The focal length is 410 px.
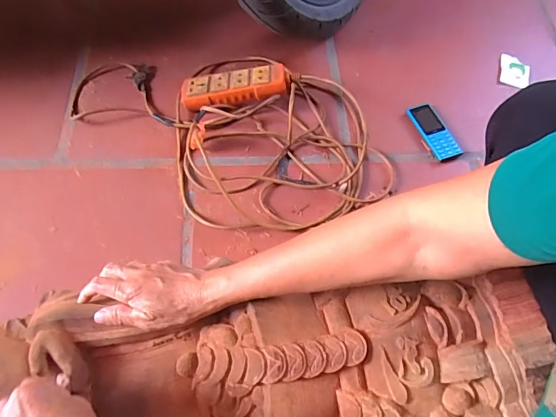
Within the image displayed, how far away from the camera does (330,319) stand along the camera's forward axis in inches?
16.91

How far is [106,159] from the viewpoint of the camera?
735 millimetres

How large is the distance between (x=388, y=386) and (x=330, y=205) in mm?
353

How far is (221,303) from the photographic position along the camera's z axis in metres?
0.418

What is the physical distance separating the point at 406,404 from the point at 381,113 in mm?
570

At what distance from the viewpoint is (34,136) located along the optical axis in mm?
763

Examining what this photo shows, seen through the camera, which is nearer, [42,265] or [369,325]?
[369,325]

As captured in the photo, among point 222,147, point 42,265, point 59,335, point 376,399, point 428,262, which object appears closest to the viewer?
point 428,262

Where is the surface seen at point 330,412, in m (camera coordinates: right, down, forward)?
(0.052, 0.203, 0.409)

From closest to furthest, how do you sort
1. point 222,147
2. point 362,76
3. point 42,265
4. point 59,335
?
point 59,335, point 42,265, point 222,147, point 362,76

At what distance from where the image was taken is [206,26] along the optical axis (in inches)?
36.82

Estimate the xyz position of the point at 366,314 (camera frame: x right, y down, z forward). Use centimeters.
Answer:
(9.1, 10.9, 42.3)

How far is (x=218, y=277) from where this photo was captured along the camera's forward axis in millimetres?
422

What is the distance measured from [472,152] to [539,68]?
0.334 meters

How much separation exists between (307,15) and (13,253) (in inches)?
25.37

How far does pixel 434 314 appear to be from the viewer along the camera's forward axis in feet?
1.375

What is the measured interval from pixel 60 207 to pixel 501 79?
2.938 feet

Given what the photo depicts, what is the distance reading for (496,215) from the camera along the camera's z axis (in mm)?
263

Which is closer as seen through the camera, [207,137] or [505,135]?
[505,135]

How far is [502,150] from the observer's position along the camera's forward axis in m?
0.412

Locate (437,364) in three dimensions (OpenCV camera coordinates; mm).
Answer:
(154, 151, 400)

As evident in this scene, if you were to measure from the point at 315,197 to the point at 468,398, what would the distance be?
390mm

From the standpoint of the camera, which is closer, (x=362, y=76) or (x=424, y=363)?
(x=424, y=363)
